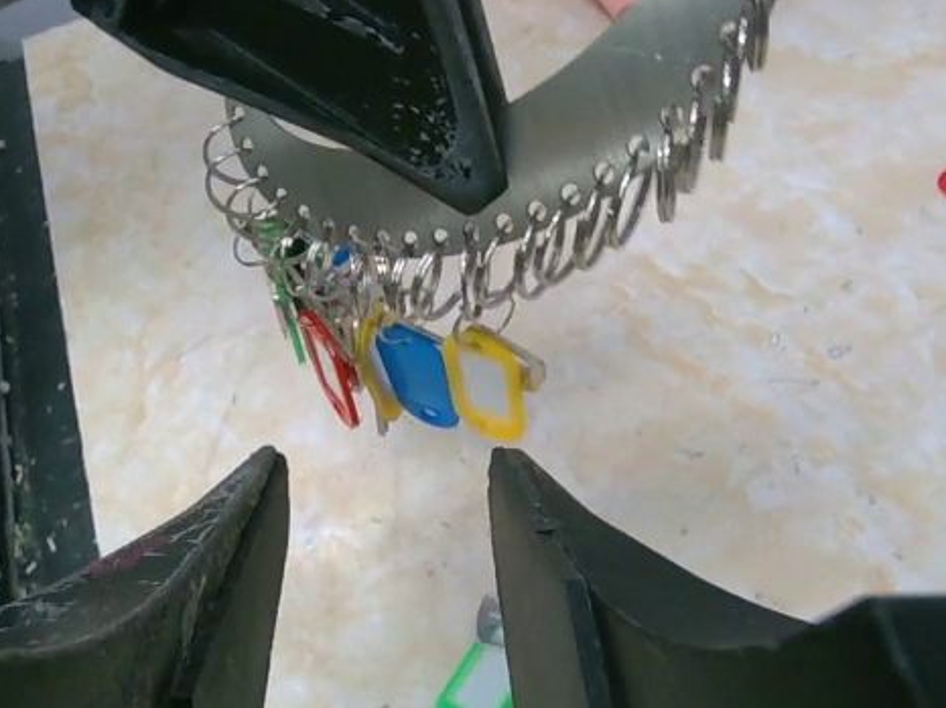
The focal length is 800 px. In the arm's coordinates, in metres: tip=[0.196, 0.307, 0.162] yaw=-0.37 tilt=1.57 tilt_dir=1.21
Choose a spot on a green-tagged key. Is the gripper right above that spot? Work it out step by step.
Green-tagged key: pixel (476, 704)
Going straight down, the gripper lands at: (452, 703)
Gap right in the picture ≈ 0.008 m
Gap up in the picture ≈ 0.000 m
Picture right, in the arm's axes = (cos(yaw), sin(yaw)) = (cos(-0.37), sin(-0.37)) = (0.932, -0.362)
Picture up, in the arm's axes = (-sin(yaw), cos(yaw)) = (0.362, 0.932)
Move = gap right × picture right + gap up × picture up = 0.008 × (0.932, -0.362) + 0.000 × (0.362, 0.932) = (0.007, -0.003) m
Goal = tip + move = (0.196, 0.307) + (0.007, -0.003) = (0.203, 0.304) m
Distance to move = √(0.007² + (-0.003)²) = 0.008 m
Lined up (within 0.02 m)? 0.008 < 0.02, so yes
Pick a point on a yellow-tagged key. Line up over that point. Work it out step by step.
Yellow-tagged key: pixel (488, 370)
Going straight down, the gripper lands at: (452, 703)
Gap right in the picture ≈ 0.019 m
Gap up in the picture ≈ 0.048 m
Picture right, in the arm's axes = (cos(yaw), sin(yaw)) = (cos(-0.37), sin(-0.37)) = (0.932, -0.362)
Picture up, in the arm's axes = (-sin(yaw), cos(yaw)) = (0.362, 0.932)
Move = gap right × picture right + gap up × picture up = 0.019 × (0.932, -0.362) + 0.048 × (0.362, 0.932) = (0.035, 0.038) m
Goal = tip + move = (0.196, 0.307) + (0.035, 0.038) = (0.231, 0.345) m
Distance to move = √(0.035² + 0.038²) = 0.052 m
Lined up already (within 0.02 m)? 0.052 ≥ 0.02, so no
